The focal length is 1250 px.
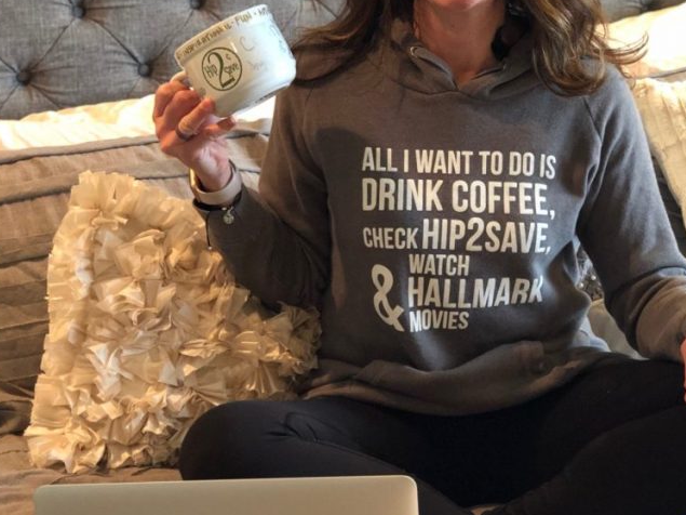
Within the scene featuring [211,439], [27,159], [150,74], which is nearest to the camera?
[211,439]

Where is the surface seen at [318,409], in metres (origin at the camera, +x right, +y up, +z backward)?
(-0.03, -0.17, -1.40)

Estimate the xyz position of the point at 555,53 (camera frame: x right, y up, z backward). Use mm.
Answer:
(250, 240, -1448)

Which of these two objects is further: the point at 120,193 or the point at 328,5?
the point at 328,5

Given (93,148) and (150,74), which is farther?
(150,74)

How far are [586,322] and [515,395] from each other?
0.54ft

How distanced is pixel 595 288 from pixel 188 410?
2.00 feet

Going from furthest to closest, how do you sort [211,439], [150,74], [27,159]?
[150,74], [27,159], [211,439]

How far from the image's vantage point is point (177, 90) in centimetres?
129

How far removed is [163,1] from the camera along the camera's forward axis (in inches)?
79.3

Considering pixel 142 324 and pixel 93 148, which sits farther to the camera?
pixel 93 148

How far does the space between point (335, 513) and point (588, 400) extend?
1.71 feet

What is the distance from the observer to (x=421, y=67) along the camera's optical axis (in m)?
1.46

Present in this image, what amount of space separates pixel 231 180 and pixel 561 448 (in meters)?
0.48

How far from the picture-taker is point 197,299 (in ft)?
4.84

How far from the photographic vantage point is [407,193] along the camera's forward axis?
1428mm

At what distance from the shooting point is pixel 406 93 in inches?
57.6

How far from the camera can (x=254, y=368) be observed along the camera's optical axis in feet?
4.91

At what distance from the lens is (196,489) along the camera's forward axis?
0.98 metres

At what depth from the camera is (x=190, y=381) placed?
58.2 inches

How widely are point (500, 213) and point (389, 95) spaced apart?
19cm

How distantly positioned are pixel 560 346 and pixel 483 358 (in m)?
0.11

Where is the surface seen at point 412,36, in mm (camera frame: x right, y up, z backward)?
(82, 264, -1479)
